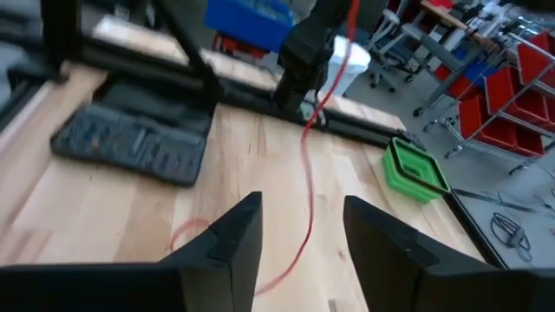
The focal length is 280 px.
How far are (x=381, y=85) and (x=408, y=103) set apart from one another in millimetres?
403

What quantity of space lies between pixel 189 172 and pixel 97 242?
4.61 inches

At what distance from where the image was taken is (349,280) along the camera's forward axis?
34.7 cm

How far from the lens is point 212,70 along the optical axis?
1.494 feet

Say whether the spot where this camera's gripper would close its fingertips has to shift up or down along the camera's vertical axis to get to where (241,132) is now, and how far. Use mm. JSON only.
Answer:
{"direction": "up", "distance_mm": 60}

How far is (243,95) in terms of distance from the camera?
19.79 inches

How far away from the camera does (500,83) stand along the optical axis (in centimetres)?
251.7

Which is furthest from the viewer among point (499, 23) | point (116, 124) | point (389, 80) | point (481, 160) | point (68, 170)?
point (389, 80)

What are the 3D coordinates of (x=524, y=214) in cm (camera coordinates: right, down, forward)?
(228.1, 53.1, 258.7)

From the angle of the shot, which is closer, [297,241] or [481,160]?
[297,241]

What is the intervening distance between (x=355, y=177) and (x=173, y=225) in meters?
0.331

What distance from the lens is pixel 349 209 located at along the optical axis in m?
0.097

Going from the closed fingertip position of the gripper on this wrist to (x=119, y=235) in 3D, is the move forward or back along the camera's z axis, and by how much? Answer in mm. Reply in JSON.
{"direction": "forward", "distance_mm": 163}

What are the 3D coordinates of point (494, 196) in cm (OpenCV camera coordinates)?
(202.0, 36.4, 260.5)

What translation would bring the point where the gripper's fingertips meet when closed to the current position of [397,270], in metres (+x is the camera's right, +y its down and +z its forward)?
(0.018, 0.009, -0.041)

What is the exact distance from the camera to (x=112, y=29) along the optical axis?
0.508m

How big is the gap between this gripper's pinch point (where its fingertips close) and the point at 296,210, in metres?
0.290

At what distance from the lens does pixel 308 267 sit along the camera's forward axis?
336 millimetres

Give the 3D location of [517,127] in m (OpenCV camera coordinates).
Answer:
(2.352, -0.293, 2.745)

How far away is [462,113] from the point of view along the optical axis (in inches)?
110.73

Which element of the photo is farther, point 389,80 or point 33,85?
point 389,80

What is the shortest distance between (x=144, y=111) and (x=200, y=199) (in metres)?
0.157

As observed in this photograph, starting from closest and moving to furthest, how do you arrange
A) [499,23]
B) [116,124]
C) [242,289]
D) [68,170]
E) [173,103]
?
[242,289]
[68,170]
[116,124]
[173,103]
[499,23]

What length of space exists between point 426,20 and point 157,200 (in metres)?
4.142

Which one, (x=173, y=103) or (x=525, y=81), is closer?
(x=173, y=103)

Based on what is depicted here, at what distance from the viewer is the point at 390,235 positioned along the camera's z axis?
7.2 cm

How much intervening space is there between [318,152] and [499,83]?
9.420 feet
